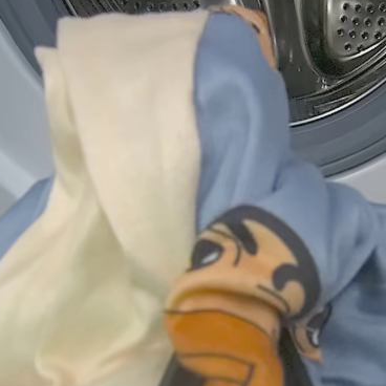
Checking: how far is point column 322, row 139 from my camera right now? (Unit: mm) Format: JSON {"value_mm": 363}
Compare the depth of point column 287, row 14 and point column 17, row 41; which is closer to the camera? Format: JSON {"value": "point column 17, row 41"}
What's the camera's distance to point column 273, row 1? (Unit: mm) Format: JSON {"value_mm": 616}
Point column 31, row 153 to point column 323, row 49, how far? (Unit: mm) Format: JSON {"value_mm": 400}
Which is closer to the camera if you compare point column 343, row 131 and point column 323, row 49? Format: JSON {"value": "point column 343, row 131"}
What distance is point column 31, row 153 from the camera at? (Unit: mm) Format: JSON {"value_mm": 390}
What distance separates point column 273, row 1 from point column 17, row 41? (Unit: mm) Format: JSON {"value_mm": 360}
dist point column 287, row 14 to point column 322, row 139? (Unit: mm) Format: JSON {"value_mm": 312}
